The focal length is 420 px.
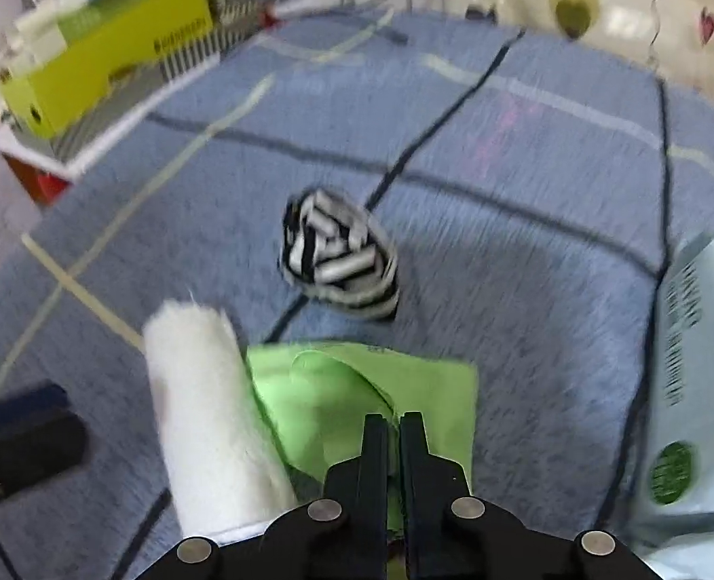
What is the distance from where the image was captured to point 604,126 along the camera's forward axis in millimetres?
266

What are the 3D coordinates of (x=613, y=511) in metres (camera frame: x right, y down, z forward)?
(0.100, 0.086, 0.124)

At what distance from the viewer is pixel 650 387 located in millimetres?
148

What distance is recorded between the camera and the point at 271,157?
269mm

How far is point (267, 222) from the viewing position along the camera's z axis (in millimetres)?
234

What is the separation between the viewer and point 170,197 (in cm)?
26.3

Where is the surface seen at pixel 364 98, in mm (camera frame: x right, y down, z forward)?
(4, -149, 302)

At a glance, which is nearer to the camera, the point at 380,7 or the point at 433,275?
the point at 433,275

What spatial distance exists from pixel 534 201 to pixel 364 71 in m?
0.205

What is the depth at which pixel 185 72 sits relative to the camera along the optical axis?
419 millimetres

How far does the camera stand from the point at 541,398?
0.512ft

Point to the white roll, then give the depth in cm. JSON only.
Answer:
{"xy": [199, 400], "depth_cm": 15.2}

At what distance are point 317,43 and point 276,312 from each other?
33.3 cm

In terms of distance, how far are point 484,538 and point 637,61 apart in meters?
0.499

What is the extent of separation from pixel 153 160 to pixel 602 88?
390 mm

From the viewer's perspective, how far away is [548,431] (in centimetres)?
14.8

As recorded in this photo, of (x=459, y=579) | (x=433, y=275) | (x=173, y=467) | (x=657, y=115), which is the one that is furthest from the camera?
(x=657, y=115)

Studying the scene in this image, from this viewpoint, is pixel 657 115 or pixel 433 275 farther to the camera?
pixel 657 115
